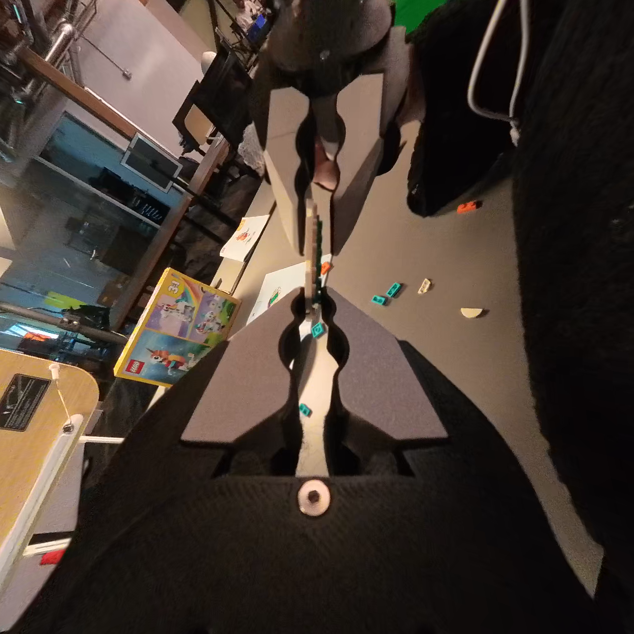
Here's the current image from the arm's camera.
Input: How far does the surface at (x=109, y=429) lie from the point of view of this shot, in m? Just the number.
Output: 3.537
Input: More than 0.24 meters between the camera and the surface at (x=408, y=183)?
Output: Yes.
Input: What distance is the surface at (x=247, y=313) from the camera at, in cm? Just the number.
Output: 50.3
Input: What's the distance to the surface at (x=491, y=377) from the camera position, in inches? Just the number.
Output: 7.7
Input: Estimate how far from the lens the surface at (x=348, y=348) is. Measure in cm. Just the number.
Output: 9.4
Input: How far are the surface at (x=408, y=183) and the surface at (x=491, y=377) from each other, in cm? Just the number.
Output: 23.2
